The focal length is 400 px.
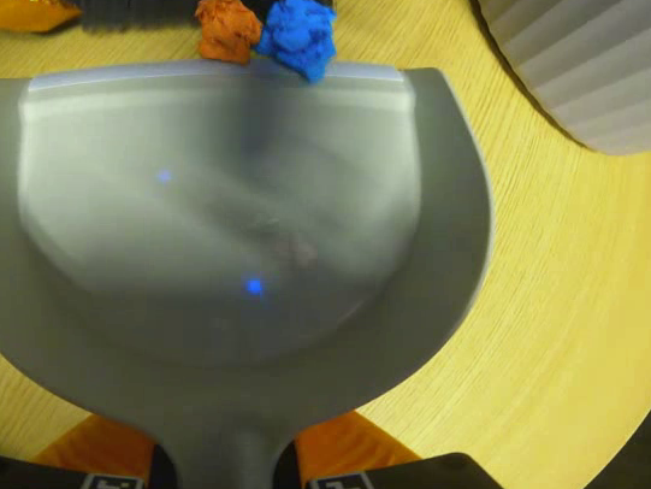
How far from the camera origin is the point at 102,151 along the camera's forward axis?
0.136 metres

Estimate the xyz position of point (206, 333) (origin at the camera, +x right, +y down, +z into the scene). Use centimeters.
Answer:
(-4.6, 4.1, 14.5)

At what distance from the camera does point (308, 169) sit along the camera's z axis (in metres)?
0.159

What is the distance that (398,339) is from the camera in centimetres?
13.9

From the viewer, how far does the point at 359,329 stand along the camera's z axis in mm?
153

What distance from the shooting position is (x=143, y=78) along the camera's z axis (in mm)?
132

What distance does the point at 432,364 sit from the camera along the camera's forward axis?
172 millimetres

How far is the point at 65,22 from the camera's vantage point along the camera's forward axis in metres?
0.138

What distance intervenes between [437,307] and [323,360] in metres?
0.048

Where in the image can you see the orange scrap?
(225,28)

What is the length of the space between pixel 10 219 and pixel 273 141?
0.119 m

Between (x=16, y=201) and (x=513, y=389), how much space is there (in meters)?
0.268

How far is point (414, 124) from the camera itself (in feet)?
0.550

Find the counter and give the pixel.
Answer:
(570, 276)

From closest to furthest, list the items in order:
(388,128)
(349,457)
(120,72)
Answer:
(349,457) → (120,72) → (388,128)

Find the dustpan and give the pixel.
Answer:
(222, 239)

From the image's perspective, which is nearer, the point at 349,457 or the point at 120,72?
the point at 349,457

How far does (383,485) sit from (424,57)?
205 mm

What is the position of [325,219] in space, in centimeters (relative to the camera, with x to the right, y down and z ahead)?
(0.0, -1.2, 16.1)

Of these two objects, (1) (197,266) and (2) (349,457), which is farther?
(1) (197,266)
